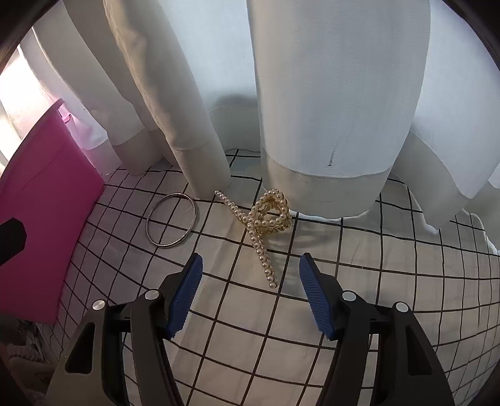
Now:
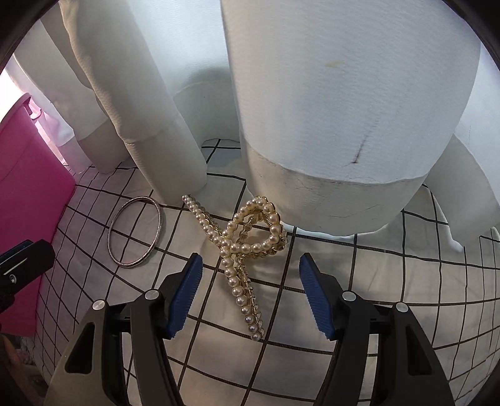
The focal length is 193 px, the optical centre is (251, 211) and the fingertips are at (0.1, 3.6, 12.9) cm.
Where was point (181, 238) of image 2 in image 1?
[212, 223]
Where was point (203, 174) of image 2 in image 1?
[228, 175]
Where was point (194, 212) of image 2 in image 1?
[226, 201]
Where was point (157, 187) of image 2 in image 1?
[194, 185]
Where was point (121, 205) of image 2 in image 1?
[157, 200]
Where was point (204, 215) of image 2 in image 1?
[234, 203]
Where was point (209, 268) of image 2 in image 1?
[235, 243]
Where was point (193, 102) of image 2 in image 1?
[218, 120]
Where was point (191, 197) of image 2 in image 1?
[221, 192]
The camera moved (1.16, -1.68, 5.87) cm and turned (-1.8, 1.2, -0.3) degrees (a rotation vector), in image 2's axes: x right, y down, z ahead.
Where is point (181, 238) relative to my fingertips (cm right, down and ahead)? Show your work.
Same point in image 1: (212, 223)
Lens distortion: too large to triangulate
Depth by eye ≈ 15.4 cm
Right of the camera ≈ -5.9 cm
Down from the camera ≈ 2.2 cm
Offset = (right, down, depth) − fingertips = (-5.9, 2.2, 15.4) − (0.1, 3.6, 12.9) = (-6.0, -1.4, 2.5) cm
Would closing now pinch that exact spot? no
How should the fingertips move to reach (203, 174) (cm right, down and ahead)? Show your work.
Same point in image 1: (228, 175)
Lens distortion: too large to triangulate
Depth by eye ≈ 15.8 cm
Right of the camera ≈ -4.1 cm
Down from the camera ≈ -3.2 cm
Offset = (right, down, depth) − fingertips = (-4.1, -3.2, 15.8) − (0.1, 3.6, 12.9) = (-4.2, -6.8, 2.9) cm
Would closing now pinch that exact spot? no
